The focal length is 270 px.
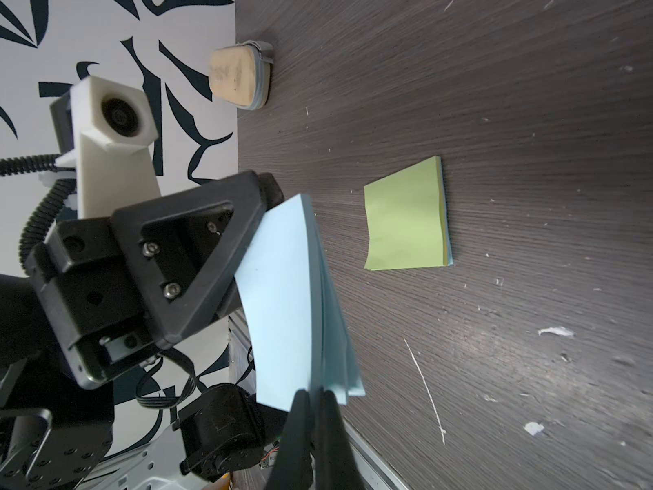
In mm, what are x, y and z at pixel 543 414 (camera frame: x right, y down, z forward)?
(129, 95, 167)

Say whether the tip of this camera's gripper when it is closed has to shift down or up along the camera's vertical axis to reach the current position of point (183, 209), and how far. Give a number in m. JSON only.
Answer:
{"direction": "up", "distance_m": 0.066}

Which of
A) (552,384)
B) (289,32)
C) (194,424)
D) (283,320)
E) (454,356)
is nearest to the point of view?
(283,320)

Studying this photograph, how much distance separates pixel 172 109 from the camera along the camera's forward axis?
531 mm

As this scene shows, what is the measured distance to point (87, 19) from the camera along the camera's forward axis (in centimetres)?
44.6

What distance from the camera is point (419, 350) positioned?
233 mm

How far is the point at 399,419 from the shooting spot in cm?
25.5

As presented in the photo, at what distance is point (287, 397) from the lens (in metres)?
0.102

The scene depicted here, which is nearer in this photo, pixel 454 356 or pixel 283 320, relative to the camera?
pixel 283 320

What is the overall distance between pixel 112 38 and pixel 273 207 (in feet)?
1.932

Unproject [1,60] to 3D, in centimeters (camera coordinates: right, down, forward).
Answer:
(-50.2, -26.7, 40.9)

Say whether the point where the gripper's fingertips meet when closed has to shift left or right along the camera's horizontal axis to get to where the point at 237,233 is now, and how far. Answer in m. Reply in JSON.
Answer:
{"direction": "left", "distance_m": 0.035}

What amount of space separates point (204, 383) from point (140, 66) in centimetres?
65.3

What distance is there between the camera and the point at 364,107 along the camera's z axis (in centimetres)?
26.3

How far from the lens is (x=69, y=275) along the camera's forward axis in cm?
11.4

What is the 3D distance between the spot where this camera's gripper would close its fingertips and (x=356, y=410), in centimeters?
24.3

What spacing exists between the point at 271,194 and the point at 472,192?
145mm

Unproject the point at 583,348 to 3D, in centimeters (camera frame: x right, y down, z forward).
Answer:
(13.7, 5.2, 15.1)

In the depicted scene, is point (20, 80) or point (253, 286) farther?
point (20, 80)

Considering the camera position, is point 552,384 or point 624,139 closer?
point 624,139

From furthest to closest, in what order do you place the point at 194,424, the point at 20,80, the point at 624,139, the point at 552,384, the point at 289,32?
the point at 20,80, the point at 289,32, the point at 194,424, the point at 552,384, the point at 624,139

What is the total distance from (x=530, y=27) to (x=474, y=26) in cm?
3.5

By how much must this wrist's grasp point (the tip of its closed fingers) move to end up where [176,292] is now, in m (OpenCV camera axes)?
(-0.066, -0.031, 0.028)

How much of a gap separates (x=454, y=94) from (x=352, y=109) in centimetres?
10.8

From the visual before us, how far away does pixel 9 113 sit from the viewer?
1.387ft

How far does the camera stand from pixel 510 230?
6.84 inches

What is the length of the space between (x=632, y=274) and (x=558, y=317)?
3.8cm
